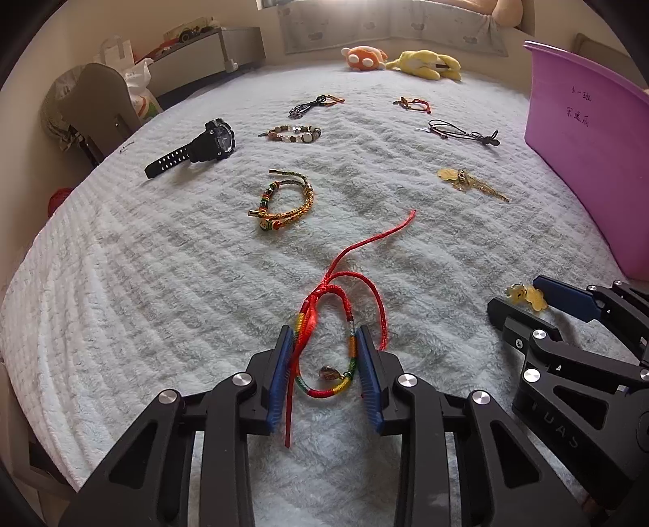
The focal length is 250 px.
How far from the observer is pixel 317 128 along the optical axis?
277mm

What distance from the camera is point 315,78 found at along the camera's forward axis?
1.769 ft

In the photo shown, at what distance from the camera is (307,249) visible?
0.15m

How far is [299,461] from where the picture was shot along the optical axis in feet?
0.27

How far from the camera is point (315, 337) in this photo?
11.9 cm

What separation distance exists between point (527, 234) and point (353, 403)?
0.596 ft

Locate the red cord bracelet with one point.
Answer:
(324,345)

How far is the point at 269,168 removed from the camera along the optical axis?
22.1 cm

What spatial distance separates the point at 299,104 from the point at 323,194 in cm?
29.8

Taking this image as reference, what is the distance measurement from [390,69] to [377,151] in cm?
73.2

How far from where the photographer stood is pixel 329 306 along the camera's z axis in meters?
0.13

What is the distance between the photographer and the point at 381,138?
0.817 feet

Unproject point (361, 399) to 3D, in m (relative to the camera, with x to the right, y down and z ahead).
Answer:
(0.016, 0.056, 0.098)

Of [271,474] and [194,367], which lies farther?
[194,367]

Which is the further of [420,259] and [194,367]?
[420,259]

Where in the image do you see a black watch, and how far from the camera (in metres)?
[194, 147], 0.239 metres

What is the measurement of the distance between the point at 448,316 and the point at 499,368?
41 mm

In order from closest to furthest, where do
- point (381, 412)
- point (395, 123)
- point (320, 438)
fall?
point (381, 412), point (320, 438), point (395, 123)

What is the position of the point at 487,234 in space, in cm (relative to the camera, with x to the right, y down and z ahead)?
(11.7, -2.6, 15.1)
